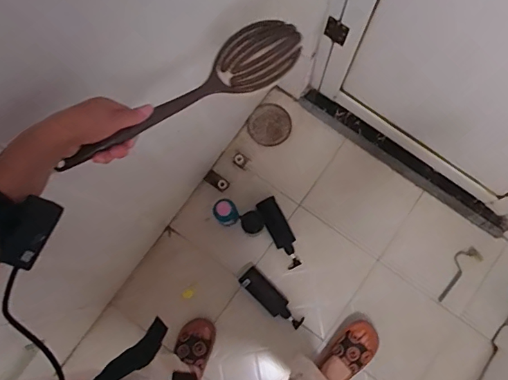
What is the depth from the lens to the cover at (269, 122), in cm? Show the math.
Edge pixels: (246, 125), (292, 125)
Actual size parallel to the image plane ~ 14.7 cm
Size in the image = 292 - 246 = 46 px
Focal length ~ 460 px
Depth = focal length * actual size / size in the image = 460 * 14.7 / 46 = 147.0 cm
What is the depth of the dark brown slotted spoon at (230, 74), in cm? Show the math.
Edge pixels: (61, 172), (269, 19)
Actual size parallel to the image plane ~ 32.3 cm
Size in the image = sqrt((269 - 61)**2 + (172 - 19)**2) = 258 px
Depth = focal length * actual size / size in the image = 460 * 32.3 / 258 = 57.6 cm
